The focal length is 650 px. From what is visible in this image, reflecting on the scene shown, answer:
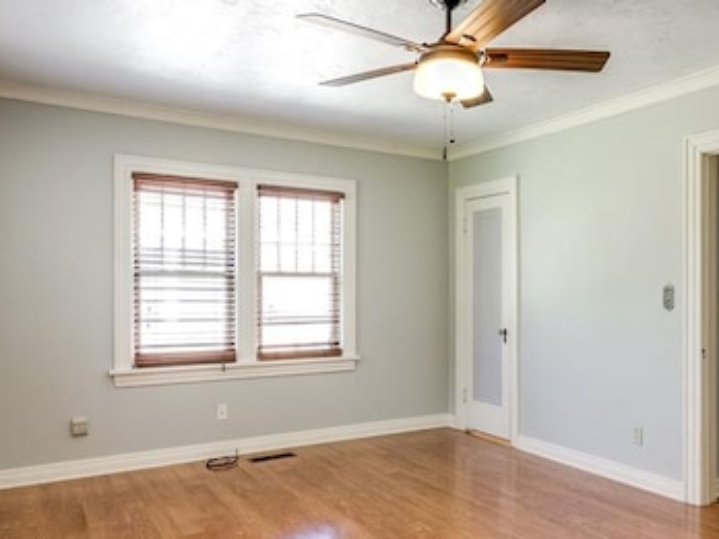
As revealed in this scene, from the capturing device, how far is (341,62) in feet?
12.2

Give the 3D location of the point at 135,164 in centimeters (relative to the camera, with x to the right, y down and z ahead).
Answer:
(-151, -72, 475)

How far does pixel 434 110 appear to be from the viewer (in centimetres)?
463

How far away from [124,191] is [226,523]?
2370 millimetres

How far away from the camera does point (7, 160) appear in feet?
14.5

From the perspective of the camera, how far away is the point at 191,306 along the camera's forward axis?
4906mm

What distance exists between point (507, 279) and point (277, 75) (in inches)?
94.2

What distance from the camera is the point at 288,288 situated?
17.3 ft

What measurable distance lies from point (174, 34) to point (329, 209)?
7.42ft

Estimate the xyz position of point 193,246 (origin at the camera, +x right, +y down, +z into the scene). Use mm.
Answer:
(-1178, -159, 4927)

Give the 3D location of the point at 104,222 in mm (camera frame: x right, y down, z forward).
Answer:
(-1687, -314, 4659)

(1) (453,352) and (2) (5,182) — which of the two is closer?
(2) (5,182)

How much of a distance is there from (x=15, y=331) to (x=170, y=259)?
3.41ft

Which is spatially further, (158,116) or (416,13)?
(158,116)

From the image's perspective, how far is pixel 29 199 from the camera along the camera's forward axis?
14.7ft

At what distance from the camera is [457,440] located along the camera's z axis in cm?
531

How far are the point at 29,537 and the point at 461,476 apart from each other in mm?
2481

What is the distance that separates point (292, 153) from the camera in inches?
209

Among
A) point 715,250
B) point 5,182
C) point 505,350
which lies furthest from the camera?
point 505,350

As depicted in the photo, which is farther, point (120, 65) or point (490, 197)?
point (490, 197)

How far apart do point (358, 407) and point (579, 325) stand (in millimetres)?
2035

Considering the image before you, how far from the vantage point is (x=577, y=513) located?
351 cm

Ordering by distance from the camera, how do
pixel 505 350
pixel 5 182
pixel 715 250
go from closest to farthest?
1. pixel 715 250
2. pixel 5 182
3. pixel 505 350
